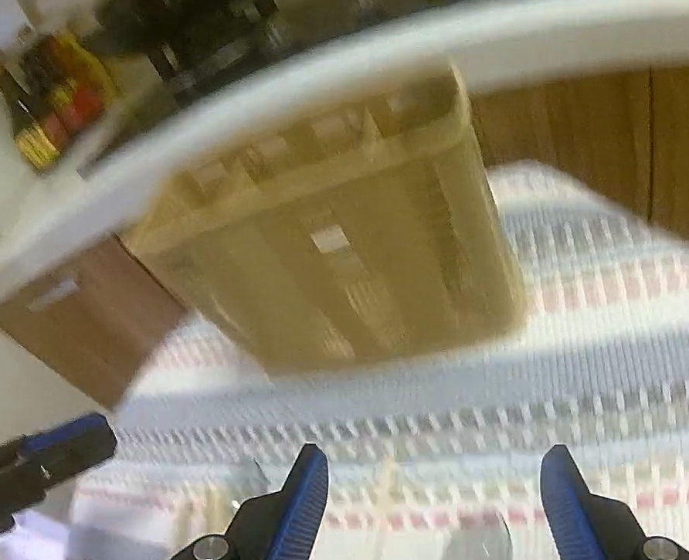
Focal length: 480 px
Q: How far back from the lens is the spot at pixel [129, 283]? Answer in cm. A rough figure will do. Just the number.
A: 58
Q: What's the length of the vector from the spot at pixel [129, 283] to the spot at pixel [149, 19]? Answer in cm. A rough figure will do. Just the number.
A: 34
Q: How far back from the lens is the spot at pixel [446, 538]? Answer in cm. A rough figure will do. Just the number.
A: 20
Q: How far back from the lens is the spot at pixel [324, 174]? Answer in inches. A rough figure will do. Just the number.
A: 7
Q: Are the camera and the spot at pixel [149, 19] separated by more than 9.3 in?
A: yes
